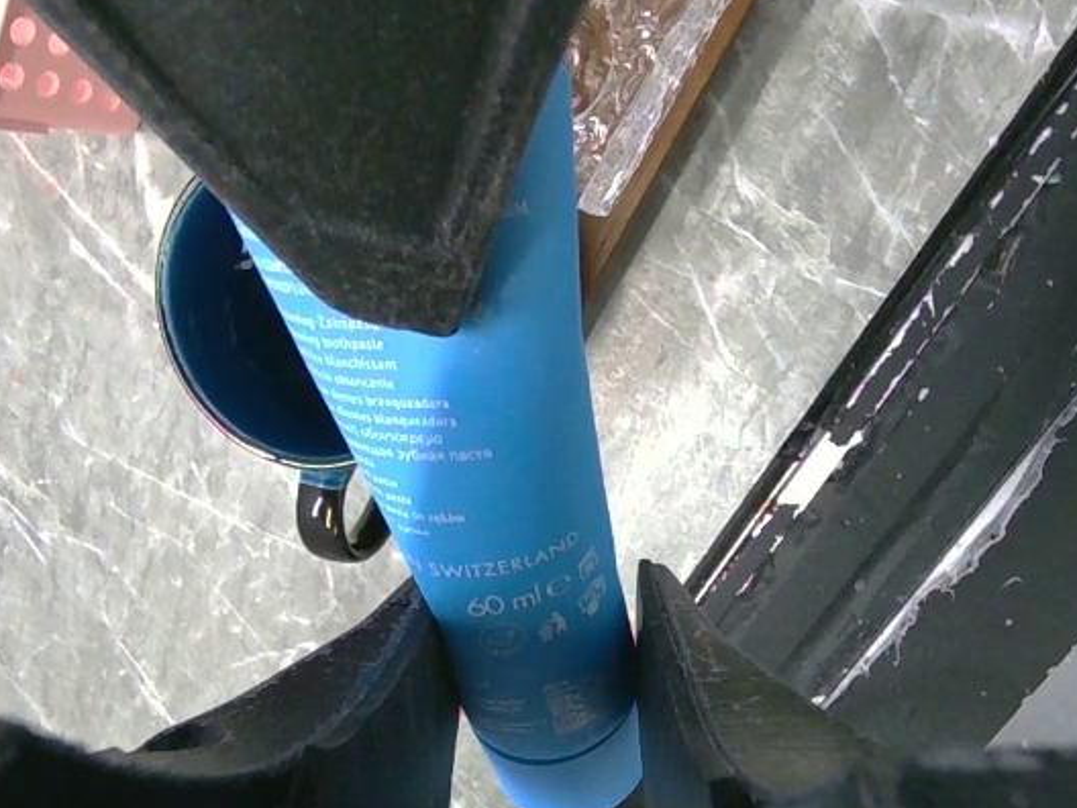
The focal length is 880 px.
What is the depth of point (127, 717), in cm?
42.5
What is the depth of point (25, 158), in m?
0.37
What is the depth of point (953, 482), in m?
0.31
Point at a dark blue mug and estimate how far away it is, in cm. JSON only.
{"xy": [225, 335], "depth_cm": 25.8}
